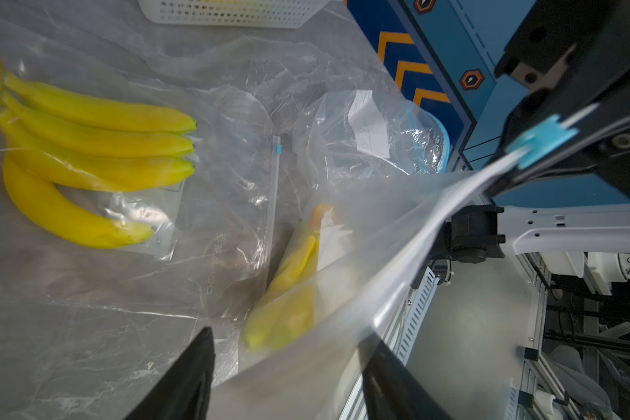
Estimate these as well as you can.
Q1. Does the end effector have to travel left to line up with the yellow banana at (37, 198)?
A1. yes

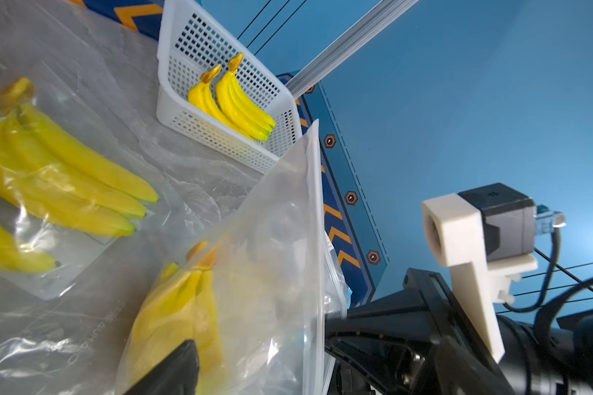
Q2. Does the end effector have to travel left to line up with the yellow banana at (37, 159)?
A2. yes

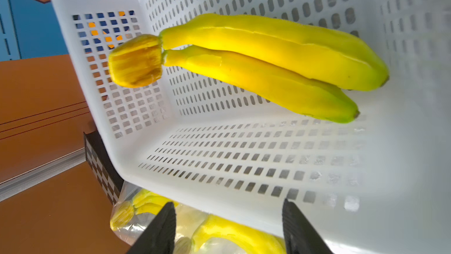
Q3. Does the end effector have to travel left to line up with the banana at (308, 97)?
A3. no

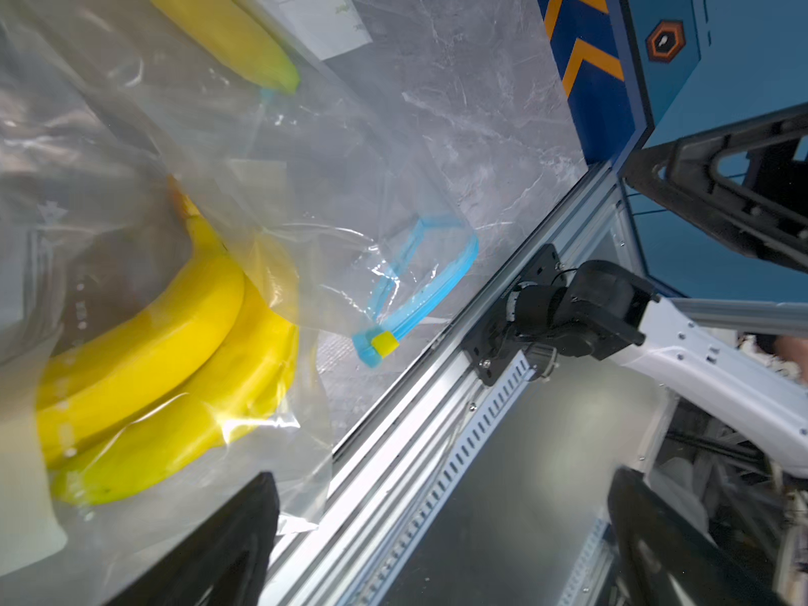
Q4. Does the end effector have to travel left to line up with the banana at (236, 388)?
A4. yes

